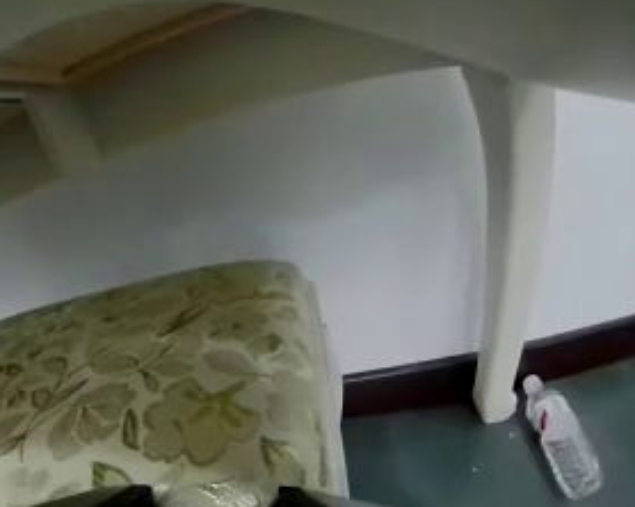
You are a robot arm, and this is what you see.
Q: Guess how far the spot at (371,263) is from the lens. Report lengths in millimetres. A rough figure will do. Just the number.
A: 506
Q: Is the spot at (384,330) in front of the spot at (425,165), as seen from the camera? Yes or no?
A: no
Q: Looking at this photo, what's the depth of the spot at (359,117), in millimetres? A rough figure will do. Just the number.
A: 429
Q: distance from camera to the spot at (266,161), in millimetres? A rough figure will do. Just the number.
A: 439
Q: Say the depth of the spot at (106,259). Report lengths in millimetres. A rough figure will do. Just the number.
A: 463
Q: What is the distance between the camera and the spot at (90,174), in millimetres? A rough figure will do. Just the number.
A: 415
